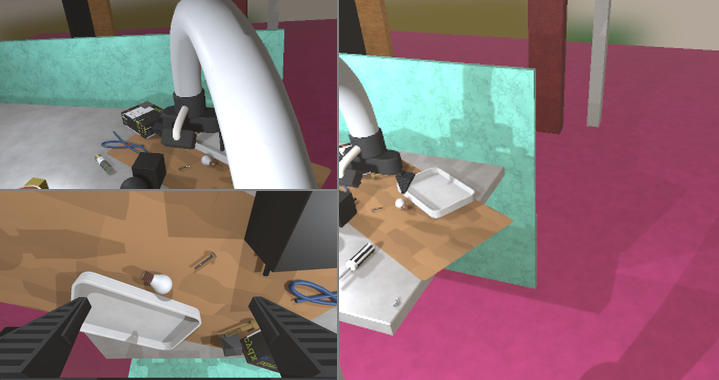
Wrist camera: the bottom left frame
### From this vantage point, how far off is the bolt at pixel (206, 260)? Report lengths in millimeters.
155 millimeters

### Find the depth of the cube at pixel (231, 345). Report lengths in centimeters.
24.4 centimeters

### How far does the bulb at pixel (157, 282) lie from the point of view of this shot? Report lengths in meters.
0.158 meters

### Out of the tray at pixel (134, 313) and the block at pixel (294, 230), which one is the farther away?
The tray

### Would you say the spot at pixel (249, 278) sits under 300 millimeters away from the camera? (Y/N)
Y

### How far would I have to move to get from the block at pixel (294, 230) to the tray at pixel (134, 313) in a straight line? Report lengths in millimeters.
201 millimeters

